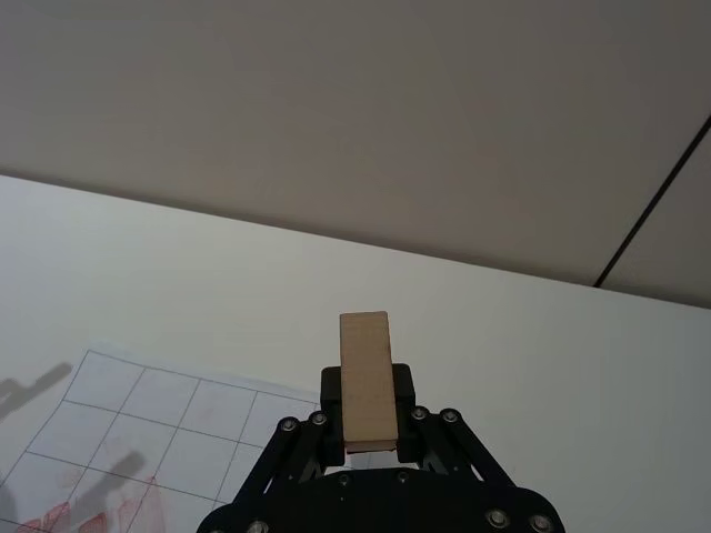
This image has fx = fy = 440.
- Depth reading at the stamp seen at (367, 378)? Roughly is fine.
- 0.16 metres
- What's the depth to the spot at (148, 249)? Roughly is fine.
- 0.40 metres
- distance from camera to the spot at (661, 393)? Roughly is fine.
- 0.32 metres
